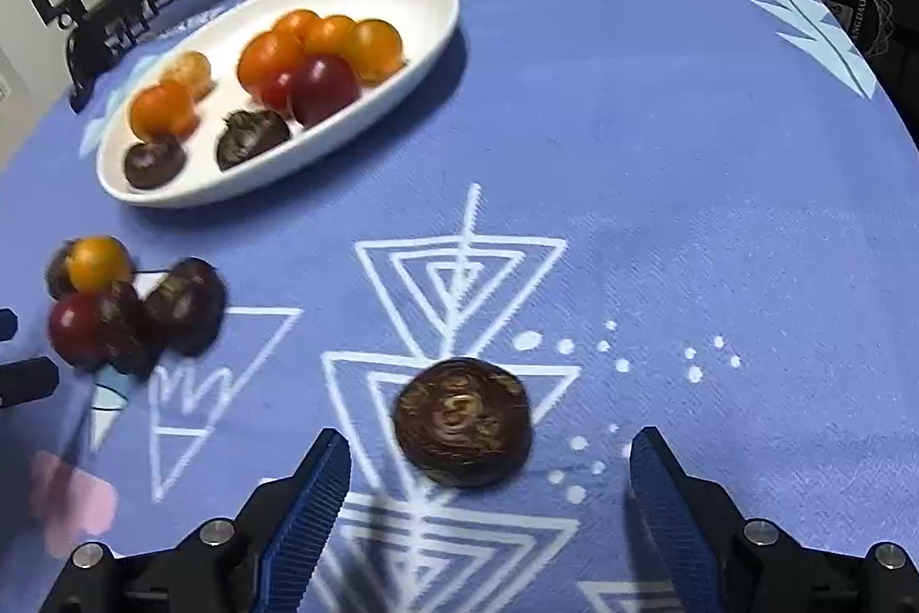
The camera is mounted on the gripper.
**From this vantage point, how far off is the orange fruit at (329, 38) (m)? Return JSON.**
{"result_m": 0.245}

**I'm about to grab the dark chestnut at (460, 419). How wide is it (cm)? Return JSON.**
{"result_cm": 4.0}

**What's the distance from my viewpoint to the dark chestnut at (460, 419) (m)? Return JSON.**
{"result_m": 0.135}

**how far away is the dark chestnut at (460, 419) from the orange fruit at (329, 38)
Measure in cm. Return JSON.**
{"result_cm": 23.8}

